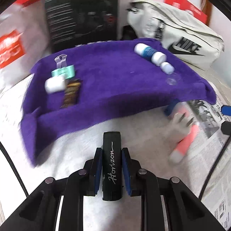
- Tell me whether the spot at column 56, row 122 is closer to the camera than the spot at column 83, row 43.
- Yes.
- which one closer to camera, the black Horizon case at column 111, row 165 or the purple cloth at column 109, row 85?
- The black Horizon case.
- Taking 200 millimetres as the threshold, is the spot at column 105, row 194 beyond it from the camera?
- No.
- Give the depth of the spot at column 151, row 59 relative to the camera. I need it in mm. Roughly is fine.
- Approximately 227 millimetres.
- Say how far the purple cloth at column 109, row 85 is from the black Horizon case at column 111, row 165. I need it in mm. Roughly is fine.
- Approximately 130 millimetres.
